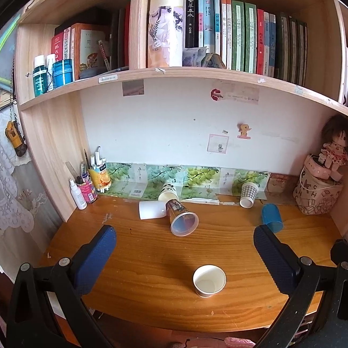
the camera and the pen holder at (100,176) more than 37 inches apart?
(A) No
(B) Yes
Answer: (A)
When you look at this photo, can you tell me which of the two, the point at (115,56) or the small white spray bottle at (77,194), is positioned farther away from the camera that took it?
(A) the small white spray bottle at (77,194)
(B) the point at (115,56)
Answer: (A)
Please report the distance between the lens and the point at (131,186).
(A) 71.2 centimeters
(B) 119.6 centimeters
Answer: (A)
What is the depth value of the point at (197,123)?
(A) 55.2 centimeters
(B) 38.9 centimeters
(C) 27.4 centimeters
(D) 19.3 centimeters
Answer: (A)
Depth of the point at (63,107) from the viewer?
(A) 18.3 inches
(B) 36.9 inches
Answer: (A)
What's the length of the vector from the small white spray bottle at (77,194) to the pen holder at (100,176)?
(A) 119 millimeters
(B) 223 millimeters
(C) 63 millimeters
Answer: (A)
